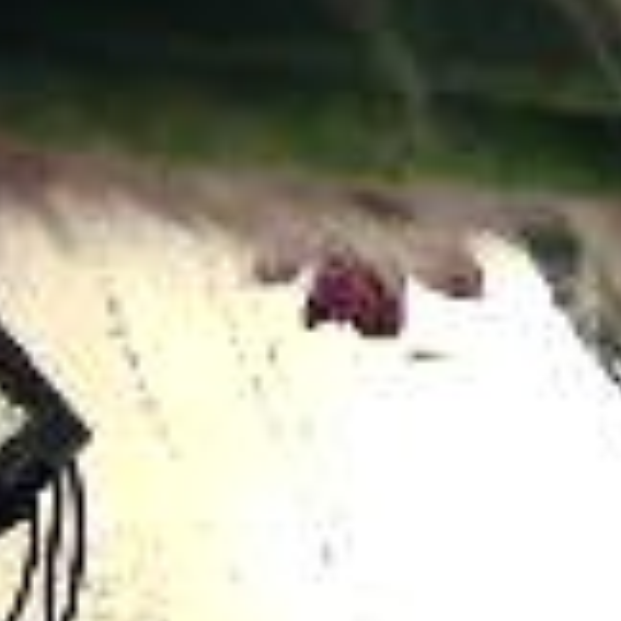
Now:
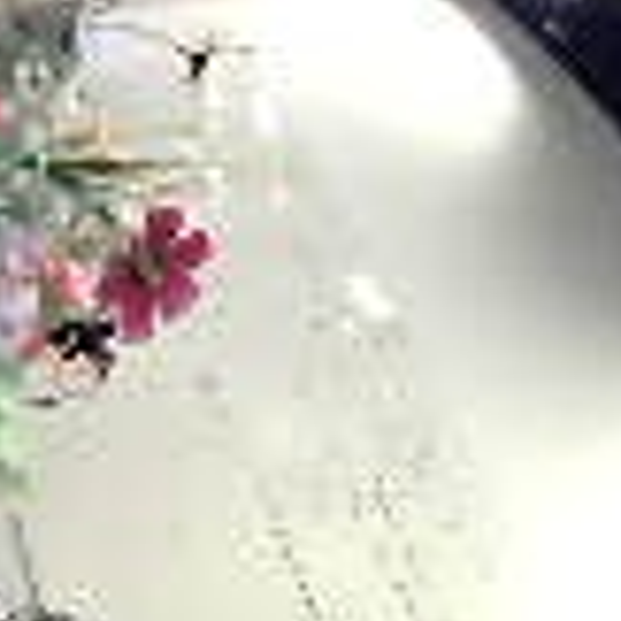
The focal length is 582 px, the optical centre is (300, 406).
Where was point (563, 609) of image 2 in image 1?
[442, 430]
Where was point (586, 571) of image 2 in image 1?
[472, 391]
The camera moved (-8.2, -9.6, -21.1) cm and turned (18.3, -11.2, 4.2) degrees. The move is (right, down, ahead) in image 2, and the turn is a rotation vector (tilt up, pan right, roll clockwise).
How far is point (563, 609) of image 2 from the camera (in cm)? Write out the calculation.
In image 1: (442, 430)
Lens distortion: too large to triangulate
Depth ≈ 133.6 cm
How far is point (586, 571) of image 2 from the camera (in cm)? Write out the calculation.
In image 1: (472, 391)
Lens distortion: too large to triangulate
Depth ≈ 139.5 cm
